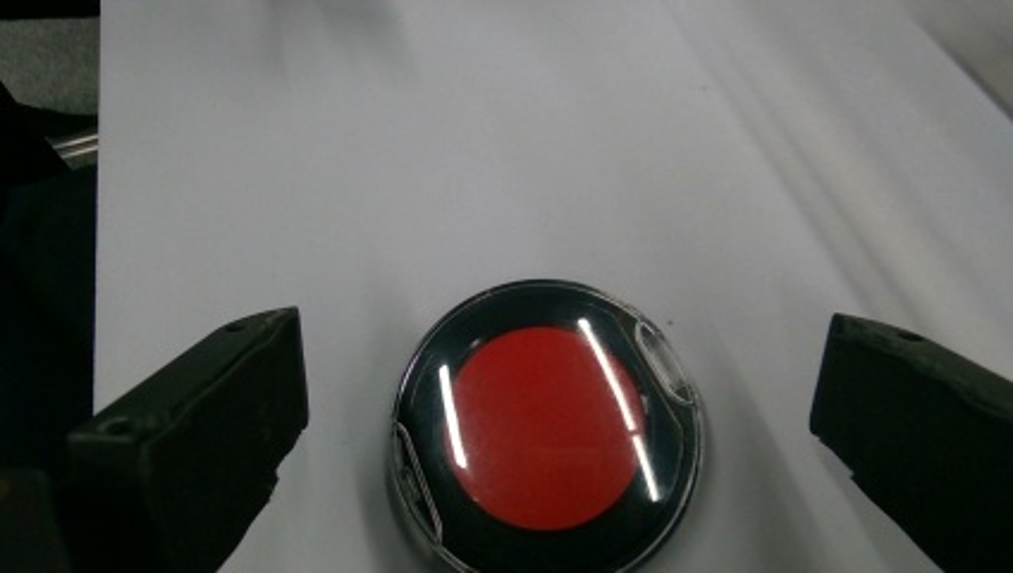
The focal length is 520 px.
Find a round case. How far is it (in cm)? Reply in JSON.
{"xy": [545, 438], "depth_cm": 10.1}
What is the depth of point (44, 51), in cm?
116.7
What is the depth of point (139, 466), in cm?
5.1
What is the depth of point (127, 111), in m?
0.16
